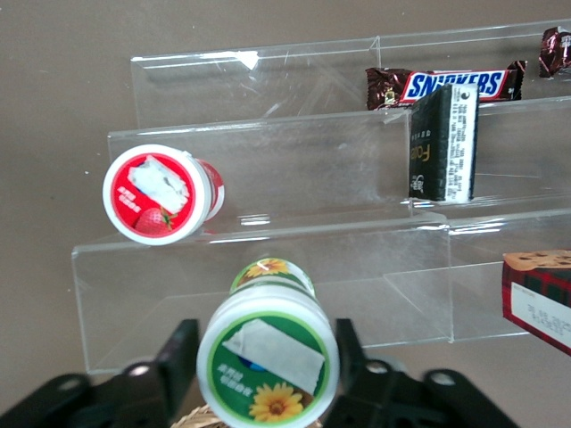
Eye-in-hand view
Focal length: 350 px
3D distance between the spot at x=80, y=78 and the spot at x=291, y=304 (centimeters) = 34.3
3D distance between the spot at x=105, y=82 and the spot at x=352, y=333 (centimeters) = 34.5
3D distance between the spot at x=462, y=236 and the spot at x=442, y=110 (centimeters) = 8.0
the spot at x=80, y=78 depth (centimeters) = 34.0
